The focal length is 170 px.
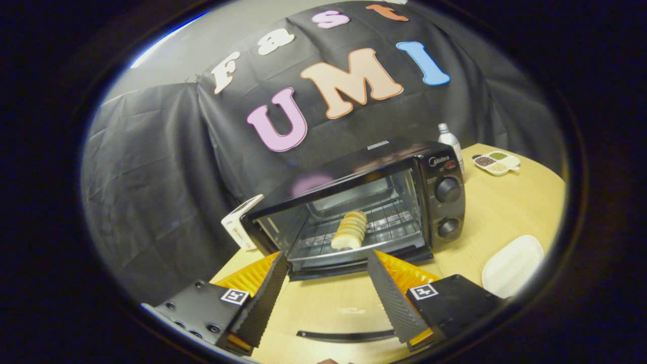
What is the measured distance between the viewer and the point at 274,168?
0.814 metres

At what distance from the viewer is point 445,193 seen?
0.165 m

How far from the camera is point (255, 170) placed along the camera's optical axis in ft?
2.765

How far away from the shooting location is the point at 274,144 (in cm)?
75.6

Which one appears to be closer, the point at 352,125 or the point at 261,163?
the point at 352,125

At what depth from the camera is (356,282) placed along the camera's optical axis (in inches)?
9.98

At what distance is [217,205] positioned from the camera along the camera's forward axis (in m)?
0.768

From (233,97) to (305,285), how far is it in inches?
40.72

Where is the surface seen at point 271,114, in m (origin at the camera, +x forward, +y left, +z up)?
(0.691, 0.272, 0.411)

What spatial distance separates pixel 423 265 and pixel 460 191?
161 mm

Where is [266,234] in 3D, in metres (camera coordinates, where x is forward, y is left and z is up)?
(0.249, 0.101, -0.086)

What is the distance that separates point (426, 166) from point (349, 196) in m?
0.283

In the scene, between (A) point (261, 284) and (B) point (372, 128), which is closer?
(A) point (261, 284)

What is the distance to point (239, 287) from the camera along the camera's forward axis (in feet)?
0.244

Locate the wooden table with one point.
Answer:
[505, 212]

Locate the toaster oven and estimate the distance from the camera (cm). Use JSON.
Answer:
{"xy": [374, 202], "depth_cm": 40.4}

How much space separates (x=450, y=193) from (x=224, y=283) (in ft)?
0.793

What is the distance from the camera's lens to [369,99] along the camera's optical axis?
57.1 centimetres

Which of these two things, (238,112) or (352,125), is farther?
(238,112)
